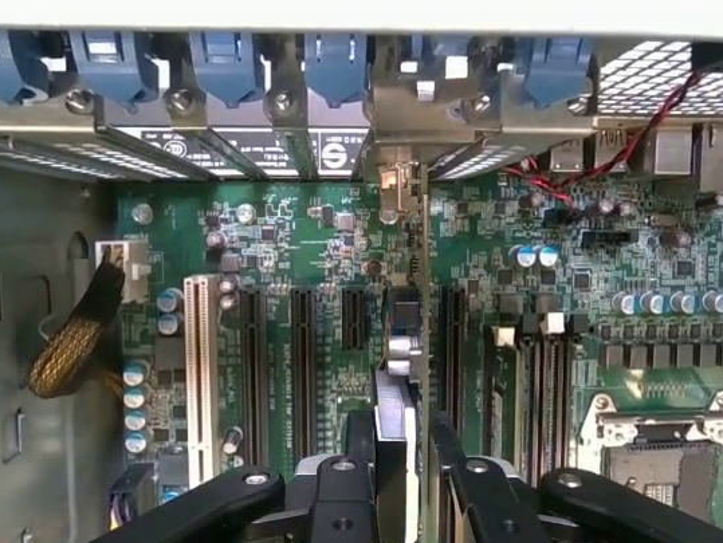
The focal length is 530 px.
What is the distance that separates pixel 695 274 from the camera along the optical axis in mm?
228

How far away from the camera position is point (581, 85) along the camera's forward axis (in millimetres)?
97

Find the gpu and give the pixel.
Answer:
[401,341]

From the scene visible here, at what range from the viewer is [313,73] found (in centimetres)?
9.6

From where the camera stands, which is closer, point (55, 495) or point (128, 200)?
point (55, 495)

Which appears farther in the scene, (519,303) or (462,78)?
(519,303)

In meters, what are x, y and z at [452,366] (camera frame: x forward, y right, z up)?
(0.217, 0.037, -0.039)

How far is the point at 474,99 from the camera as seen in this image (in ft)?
0.353

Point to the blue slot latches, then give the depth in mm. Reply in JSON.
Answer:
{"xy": [333, 69], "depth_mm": 95}

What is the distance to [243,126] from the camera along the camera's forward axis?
0.110m

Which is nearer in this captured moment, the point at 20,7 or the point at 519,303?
the point at 20,7

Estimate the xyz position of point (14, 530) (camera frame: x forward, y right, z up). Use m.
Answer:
(0.156, -0.104, -0.077)

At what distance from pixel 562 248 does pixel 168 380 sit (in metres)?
0.173

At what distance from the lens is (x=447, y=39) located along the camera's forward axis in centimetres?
10.0

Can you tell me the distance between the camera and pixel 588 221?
222 mm

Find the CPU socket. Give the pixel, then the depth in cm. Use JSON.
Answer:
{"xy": [663, 453], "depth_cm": 23.0}

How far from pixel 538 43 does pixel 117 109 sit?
82mm

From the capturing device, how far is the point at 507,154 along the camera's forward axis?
0.138 m

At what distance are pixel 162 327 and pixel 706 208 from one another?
0.755ft

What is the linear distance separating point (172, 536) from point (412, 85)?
0.305ft
